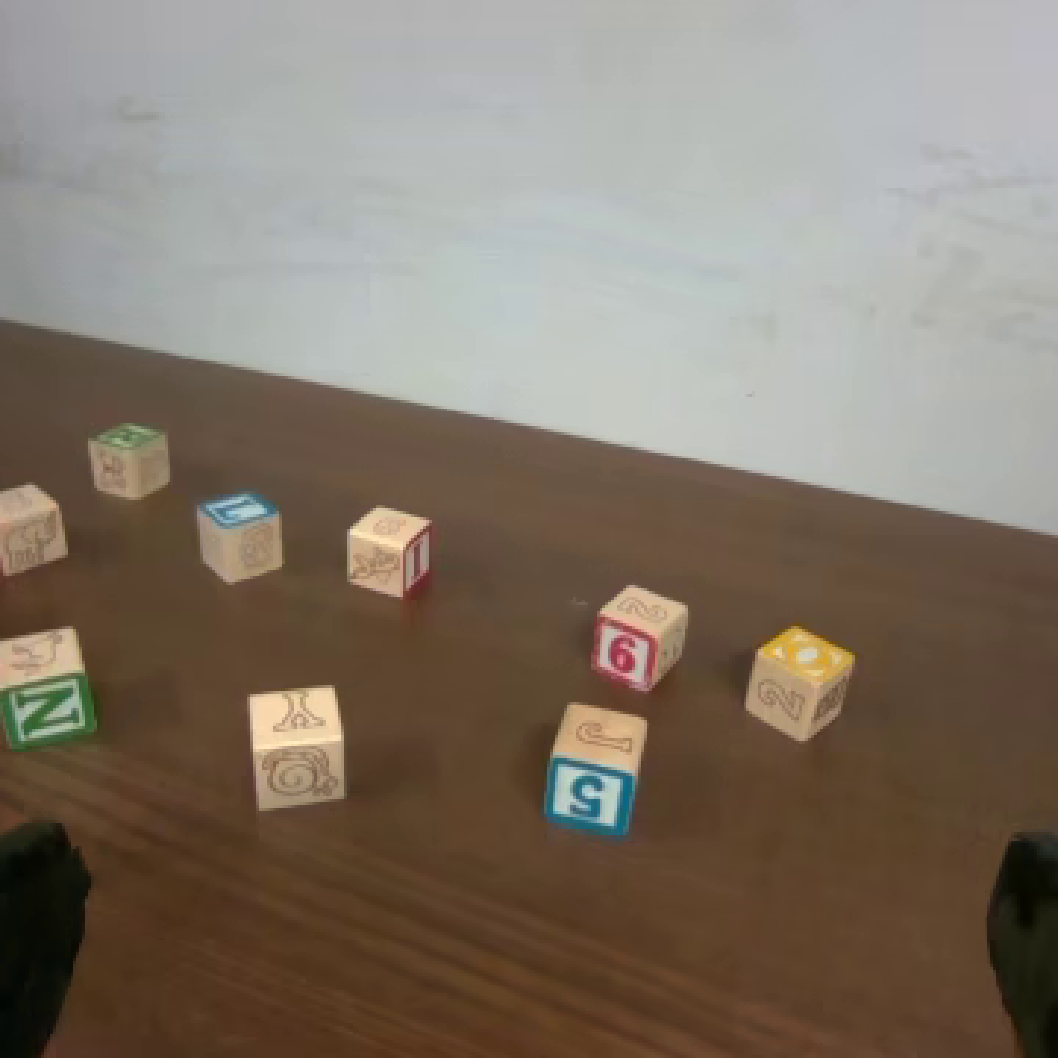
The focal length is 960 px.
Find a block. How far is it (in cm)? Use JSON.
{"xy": [295, 724], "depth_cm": 33.0}
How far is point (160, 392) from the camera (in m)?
0.67
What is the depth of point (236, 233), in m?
0.68
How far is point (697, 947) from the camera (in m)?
0.30
